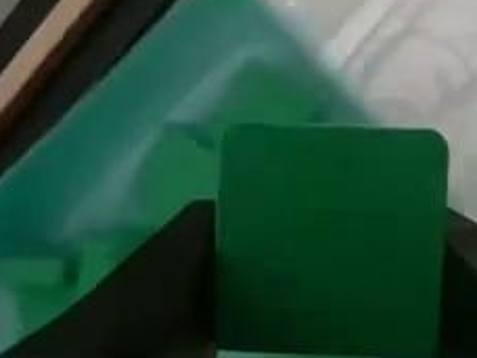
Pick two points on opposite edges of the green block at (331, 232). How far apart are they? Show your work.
True size: about 2.7 cm
Edges: (328, 357), (334, 127)
Size in the image = sqrt((334 - 328)^2 + (357 - 127)^2) = 230 px
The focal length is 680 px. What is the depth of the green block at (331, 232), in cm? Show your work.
Distance from the camera = focal length * true size / size in the image = 680 * 2.7 / 230 = 8.0 cm
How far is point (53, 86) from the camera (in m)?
0.265
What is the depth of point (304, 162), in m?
0.082
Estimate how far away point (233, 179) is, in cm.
8.3
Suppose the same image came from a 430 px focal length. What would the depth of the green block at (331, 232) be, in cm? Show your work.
Distance from the camera = focal length * true size / size in the image = 430 * 2.7 / 230 = 5.0 cm
